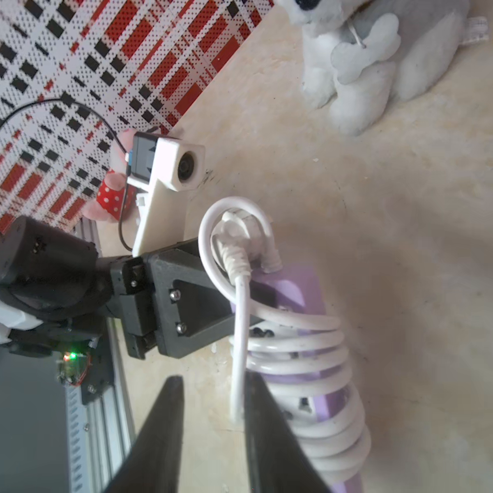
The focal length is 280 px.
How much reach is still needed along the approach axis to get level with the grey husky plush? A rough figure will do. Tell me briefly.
Approximately 9 inches.
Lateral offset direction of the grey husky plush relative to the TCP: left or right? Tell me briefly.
Right for the grey husky plush.
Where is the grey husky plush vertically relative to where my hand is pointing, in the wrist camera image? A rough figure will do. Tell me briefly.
Approximately 5 inches up.
